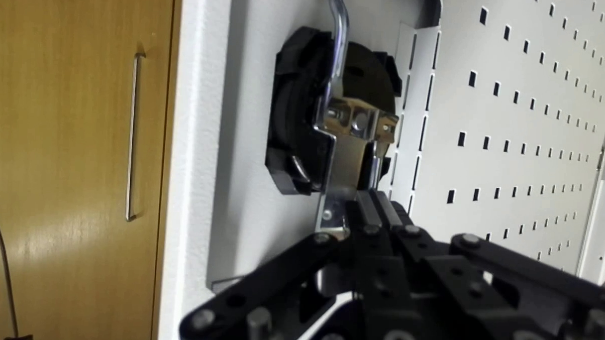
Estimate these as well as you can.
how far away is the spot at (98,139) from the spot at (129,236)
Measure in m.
0.44

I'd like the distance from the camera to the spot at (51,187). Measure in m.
1.49

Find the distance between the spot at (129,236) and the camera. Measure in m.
1.52

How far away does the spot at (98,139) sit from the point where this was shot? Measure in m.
1.47

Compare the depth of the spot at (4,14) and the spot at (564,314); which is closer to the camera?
spot at (564,314)

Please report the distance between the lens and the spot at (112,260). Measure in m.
1.53

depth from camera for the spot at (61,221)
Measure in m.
1.50

